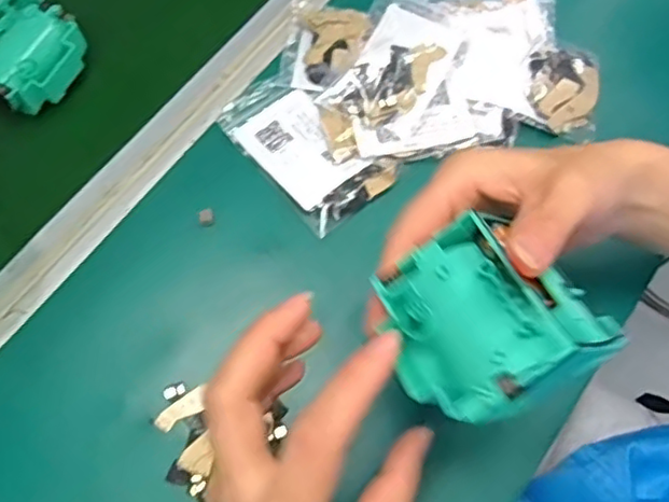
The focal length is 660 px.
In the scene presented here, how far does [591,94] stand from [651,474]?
276 mm

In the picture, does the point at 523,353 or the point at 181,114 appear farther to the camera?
the point at 181,114

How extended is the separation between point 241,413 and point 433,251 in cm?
10.2

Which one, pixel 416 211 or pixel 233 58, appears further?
pixel 233 58

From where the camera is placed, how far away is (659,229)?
1.132 ft

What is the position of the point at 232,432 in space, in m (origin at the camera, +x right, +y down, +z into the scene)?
(-0.038, 0.068, 0.250)

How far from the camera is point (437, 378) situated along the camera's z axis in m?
0.275

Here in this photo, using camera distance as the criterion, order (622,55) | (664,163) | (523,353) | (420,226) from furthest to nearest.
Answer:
1. (622,55)
2. (664,163)
3. (420,226)
4. (523,353)

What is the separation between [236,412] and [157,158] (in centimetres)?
24.5

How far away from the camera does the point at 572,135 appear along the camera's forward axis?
459 millimetres

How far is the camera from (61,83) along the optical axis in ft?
1.462

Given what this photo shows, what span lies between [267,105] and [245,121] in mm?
20

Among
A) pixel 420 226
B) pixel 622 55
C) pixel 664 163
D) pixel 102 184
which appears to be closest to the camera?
pixel 420 226

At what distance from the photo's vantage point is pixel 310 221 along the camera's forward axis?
1.418 feet

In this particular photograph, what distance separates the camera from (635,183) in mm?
329

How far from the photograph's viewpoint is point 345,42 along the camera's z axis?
0.473m

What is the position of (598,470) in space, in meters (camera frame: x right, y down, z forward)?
(0.191, 0.159, 0.472)

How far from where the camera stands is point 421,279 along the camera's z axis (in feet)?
0.917

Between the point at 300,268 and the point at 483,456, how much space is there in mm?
162

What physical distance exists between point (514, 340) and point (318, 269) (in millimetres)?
186

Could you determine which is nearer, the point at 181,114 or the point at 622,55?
the point at 181,114

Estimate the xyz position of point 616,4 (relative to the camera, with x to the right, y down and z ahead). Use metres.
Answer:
(0.295, -0.258, 0.682)

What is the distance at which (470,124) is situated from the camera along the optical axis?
44.9cm
